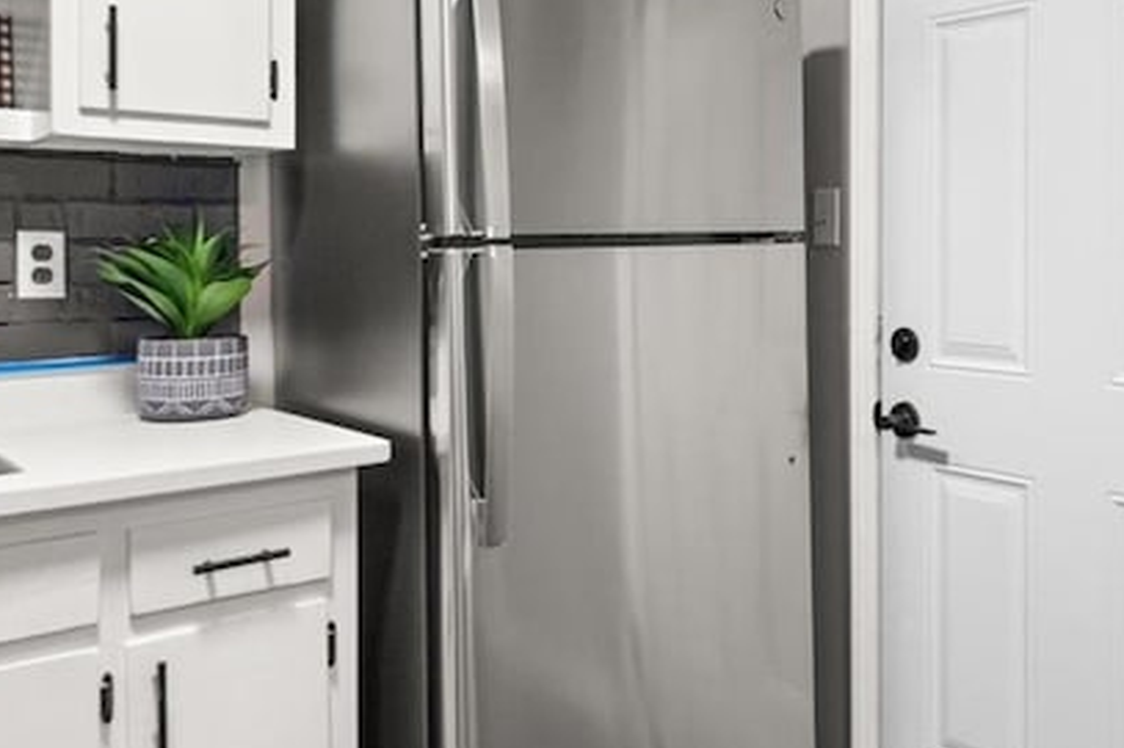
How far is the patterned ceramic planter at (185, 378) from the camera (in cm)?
202.1
